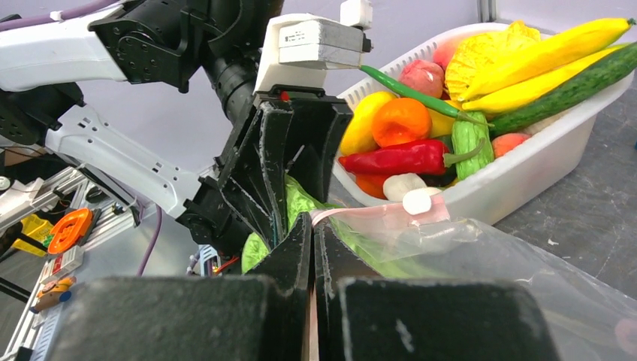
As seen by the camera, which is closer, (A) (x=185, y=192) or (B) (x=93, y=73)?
(B) (x=93, y=73)

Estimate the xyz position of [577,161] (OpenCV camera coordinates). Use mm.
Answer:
(345, -27, 426)

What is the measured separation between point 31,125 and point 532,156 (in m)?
0.562

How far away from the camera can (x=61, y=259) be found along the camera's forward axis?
0.778 m

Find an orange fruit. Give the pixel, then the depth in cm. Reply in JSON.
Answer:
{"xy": [402, 120], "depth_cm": 43.0}

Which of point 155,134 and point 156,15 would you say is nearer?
point 156,15

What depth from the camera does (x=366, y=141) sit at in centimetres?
49.8

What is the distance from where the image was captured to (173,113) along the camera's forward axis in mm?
737

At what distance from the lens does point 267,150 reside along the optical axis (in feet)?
0.721

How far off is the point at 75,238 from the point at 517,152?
0.970 metres

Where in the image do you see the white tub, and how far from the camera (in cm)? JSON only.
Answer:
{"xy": [540, 165], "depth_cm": 37.1}

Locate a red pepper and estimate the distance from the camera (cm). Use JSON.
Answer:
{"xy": [398, 156], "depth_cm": 42.8}

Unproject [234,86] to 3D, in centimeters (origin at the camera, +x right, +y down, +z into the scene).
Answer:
(-6.7, -7.8, 26.3)

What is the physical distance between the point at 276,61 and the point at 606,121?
0.522 meters

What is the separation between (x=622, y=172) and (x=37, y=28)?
26.86 inches

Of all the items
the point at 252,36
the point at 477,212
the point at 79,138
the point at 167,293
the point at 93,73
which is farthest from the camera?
the point at 79,138

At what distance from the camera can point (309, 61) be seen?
195mm

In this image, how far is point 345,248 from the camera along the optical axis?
9.9cm

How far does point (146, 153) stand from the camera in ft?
1.541

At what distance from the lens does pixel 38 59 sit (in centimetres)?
31.9
